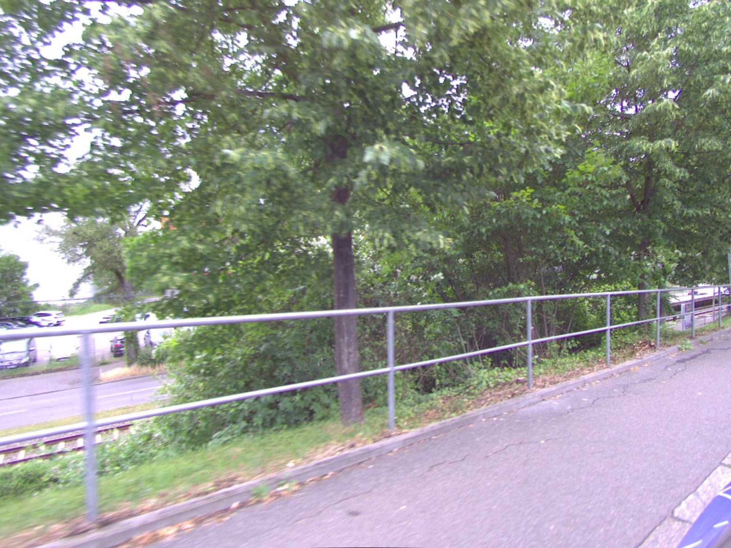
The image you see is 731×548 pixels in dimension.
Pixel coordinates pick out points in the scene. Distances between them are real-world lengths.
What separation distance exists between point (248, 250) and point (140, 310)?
126 cm

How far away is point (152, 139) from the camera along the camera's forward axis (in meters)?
4.44

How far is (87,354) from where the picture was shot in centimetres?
3207

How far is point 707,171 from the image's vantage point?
7.86 meters

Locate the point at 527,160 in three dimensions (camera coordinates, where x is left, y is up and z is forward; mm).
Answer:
(-1466, 992, 4095)

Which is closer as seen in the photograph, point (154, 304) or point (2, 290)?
point (154, 304)

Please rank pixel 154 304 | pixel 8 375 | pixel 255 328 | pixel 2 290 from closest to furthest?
pixel 154 304 → pixel 255 328 → pixel 8 375 → pixel 2 290

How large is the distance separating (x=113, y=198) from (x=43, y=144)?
2.62 ft

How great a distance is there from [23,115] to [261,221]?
1996 millimetres

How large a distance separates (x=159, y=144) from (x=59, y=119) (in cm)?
107

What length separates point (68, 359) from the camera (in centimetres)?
3195

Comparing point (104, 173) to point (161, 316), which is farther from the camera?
point (161, 316)

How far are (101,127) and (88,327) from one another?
7.44ft

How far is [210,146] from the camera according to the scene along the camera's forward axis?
12.5 ft

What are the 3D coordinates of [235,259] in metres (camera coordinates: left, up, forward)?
(1.36, 0.15, 4.77)

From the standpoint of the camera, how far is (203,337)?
508 cm

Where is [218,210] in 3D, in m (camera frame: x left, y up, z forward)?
(1.14, 0.47, 3.52)

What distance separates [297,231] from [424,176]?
1339 millimetres

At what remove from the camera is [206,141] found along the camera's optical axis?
12.6 ft

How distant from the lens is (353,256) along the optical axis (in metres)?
4.73

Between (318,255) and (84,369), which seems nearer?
(318,255)

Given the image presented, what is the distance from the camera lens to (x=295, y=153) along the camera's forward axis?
386 cm

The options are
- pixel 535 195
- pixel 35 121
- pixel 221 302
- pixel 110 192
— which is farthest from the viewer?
pixel 535 195
